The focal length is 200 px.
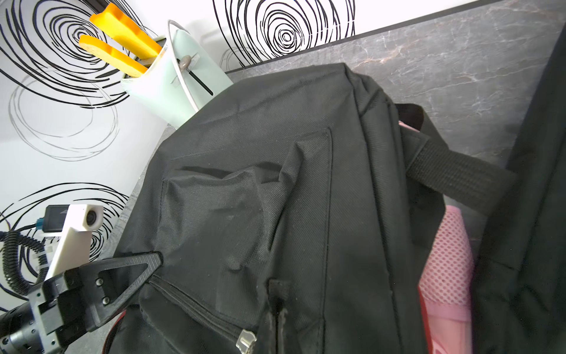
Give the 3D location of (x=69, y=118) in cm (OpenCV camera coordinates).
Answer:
(-51.6, -13.6, 48.7)

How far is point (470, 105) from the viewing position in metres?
0.216

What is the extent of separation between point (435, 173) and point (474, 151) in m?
0.118

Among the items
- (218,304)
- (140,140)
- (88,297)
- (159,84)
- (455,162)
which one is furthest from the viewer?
(140,140)

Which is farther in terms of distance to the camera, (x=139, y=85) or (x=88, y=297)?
(x=139, y=85)

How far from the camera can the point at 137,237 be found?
0.256 m

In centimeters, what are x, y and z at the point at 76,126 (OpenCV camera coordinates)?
(-50.9, -12.2, 49.7)

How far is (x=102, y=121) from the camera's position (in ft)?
1.752

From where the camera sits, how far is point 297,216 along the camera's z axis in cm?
15.0

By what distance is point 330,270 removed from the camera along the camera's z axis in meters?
0.124

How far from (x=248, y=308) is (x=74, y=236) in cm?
24.3

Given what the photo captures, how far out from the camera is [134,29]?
1.023ft

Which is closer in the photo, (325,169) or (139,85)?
(325,169)

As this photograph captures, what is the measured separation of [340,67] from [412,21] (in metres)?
0.248

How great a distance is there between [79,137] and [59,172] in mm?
90

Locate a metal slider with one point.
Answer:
(246,339)

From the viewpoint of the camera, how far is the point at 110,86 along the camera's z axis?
1.788ft

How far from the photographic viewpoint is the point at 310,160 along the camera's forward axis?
0.165 m
